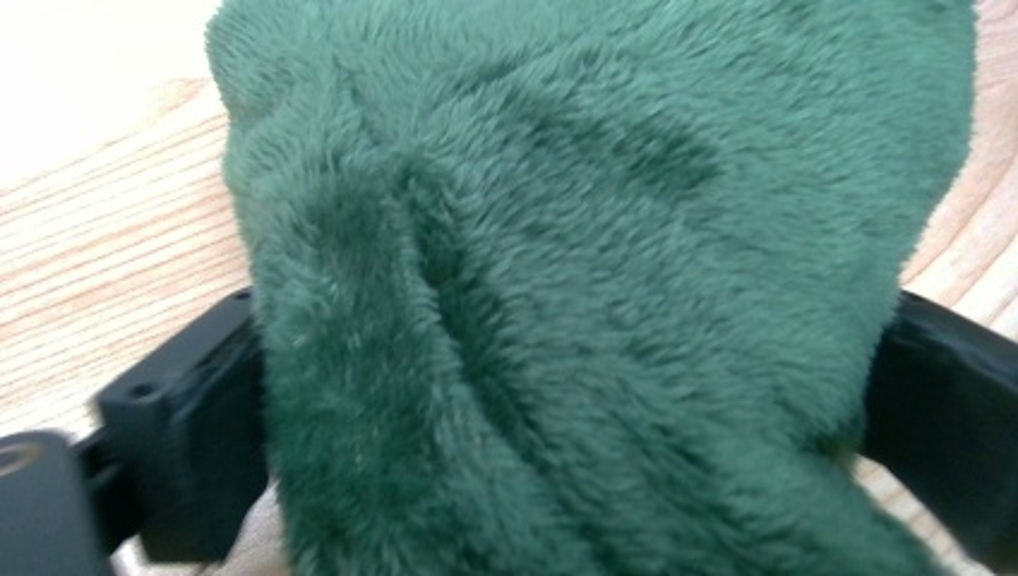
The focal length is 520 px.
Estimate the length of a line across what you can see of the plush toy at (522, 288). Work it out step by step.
True size ≈ 7.3 cm
Edges: (255, 288), (896, 288)
Apparent size = 896 - 255 = 641 px
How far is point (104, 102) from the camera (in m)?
0.13
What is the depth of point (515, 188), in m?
0.05
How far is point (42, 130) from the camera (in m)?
0.12
